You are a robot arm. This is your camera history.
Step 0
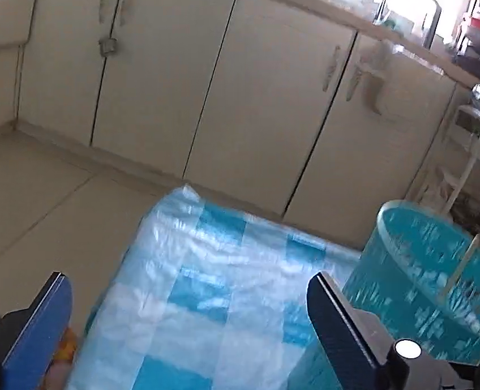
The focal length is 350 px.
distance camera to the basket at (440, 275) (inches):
9.7
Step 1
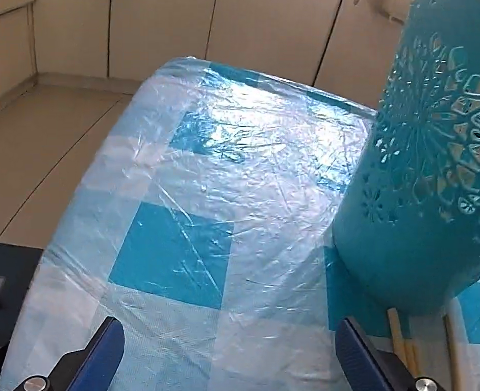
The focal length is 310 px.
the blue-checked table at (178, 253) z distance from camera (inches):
6.1
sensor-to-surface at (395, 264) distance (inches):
5.6
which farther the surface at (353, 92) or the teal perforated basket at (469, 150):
surface at (353, 92)
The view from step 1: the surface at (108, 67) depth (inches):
41.2
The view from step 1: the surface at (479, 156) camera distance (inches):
3.6
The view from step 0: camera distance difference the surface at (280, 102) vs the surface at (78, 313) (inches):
13.1
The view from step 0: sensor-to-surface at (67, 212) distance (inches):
37.4
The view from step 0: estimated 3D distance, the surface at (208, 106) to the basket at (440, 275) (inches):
36.5
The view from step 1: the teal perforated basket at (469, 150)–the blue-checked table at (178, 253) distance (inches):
5.5
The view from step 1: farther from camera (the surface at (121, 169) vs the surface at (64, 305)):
surface at (121, 169)
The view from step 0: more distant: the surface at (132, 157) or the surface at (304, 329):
surface at (132, 157)
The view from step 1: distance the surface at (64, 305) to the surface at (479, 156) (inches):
7.1
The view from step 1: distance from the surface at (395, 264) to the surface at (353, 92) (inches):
38.1
